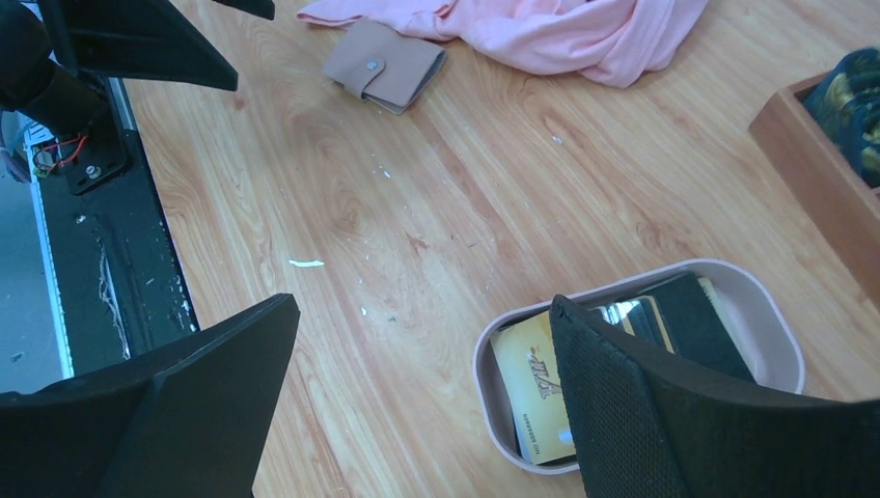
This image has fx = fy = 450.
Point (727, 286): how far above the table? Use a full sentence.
Measured up from the table, point (727, 286) is at 2.0 cm.

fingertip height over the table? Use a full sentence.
The fingertips are 20.0 cm off the table.

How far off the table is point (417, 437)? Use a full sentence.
Point (417, 437) is 0.0 cm above the table.

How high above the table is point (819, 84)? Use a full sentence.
Relative to the table, the height of point (819, 84) is 5.2 cm.

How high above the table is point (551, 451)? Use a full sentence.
Measured up from the table, point (551, 451) is at 3.5 cm.

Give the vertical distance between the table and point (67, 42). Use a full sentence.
Relative to the table, the height of point (67, 42) is 20.6 cm.

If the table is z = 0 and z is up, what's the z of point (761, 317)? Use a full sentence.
Relative to the table, the height of point (761, 317) is 2.9 cm.

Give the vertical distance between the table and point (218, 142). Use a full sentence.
Relative to the table, the height of point (218, 142) is 0.0 cm.

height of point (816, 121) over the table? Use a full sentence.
Point (816, 121) is 4.8 cm above the table.

